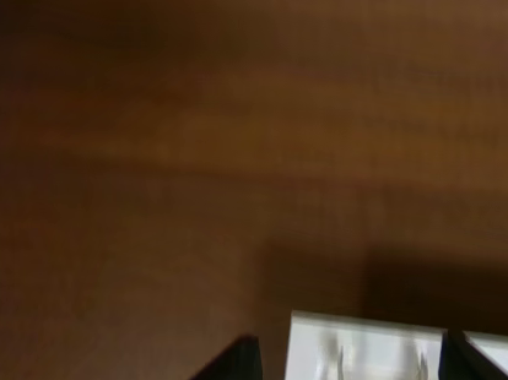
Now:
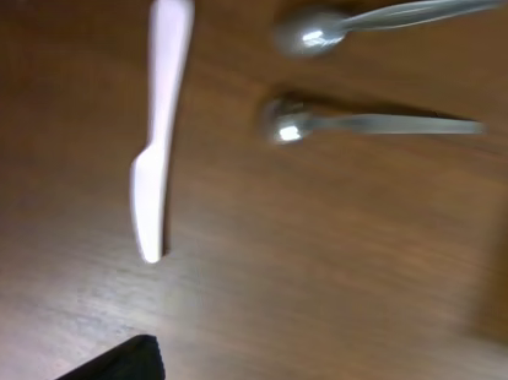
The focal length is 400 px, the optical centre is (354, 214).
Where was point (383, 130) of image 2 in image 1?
out of view
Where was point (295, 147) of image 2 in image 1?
out of view
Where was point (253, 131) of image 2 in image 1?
out of view
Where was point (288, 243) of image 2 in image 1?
out of view
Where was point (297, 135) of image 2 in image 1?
out of view
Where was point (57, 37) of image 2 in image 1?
out of view
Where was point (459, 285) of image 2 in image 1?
out of view
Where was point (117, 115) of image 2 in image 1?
out of view
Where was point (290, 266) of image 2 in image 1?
out of view
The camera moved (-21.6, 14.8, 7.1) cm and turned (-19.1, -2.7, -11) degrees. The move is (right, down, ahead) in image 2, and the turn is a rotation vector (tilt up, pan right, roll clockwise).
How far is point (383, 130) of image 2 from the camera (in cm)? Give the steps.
Match in image 1: out of view, so can't triangulate
Estimated depth: about 24.4 cm
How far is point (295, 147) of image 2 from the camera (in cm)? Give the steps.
Match in image 1: out of view, so can't triangulate
Estimated depth: about 25.3 cm
